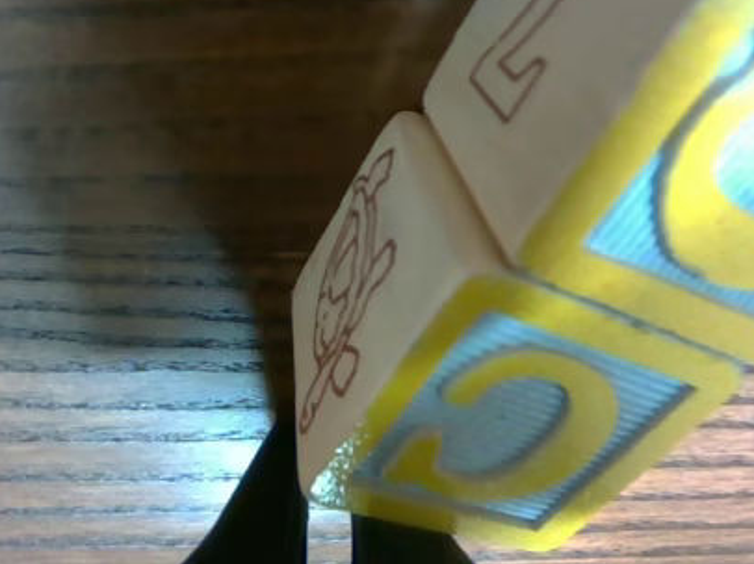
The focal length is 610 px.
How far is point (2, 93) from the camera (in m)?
0.063
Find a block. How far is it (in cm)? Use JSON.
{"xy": [498, 399], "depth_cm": 5.3}
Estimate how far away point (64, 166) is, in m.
0.068
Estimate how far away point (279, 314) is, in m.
0.081
